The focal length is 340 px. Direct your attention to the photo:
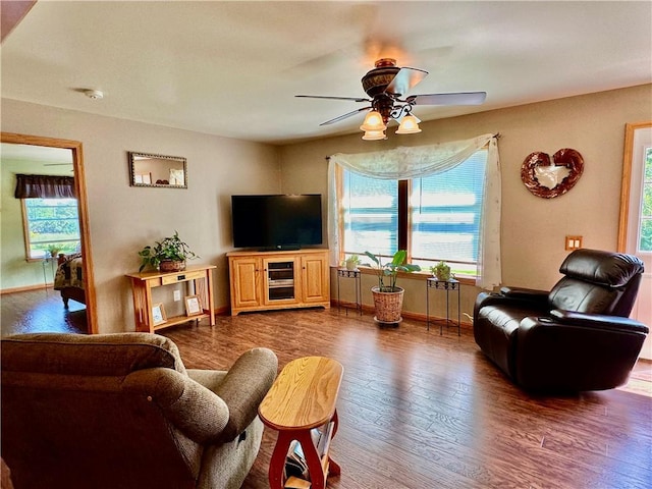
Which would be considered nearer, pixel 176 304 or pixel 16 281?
pixel 176 304

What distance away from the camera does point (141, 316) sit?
3920mm

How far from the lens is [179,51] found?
2174mm

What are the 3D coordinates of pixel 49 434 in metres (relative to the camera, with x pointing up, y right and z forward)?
(-0.69, -1.00, 1.24)

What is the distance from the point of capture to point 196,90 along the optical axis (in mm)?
2896

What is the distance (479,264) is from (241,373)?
305cm

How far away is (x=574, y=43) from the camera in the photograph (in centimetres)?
215

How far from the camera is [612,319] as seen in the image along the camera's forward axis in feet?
7.97

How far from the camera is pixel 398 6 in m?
1.73

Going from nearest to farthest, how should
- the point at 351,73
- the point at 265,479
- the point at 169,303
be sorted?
the point at 265,479, the point at 351,73, the point at 169,303

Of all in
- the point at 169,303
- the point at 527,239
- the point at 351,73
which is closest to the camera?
the point at 351,73

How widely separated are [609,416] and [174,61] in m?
3.78

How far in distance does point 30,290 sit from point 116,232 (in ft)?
15.1

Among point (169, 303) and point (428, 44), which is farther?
point (169, 303)

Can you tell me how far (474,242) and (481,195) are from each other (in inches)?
21.8

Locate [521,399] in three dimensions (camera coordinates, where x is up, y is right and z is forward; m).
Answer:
(-1.13, 1.42, 2.49)

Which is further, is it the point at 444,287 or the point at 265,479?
the point at 444,287

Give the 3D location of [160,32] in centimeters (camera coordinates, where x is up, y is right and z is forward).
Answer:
(120, -94, 193)

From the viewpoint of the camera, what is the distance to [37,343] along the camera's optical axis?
1188mm

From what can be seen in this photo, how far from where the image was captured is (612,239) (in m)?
3.16

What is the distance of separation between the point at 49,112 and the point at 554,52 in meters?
4.26

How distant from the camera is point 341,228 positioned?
16.6 ft

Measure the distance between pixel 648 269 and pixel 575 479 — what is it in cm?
222
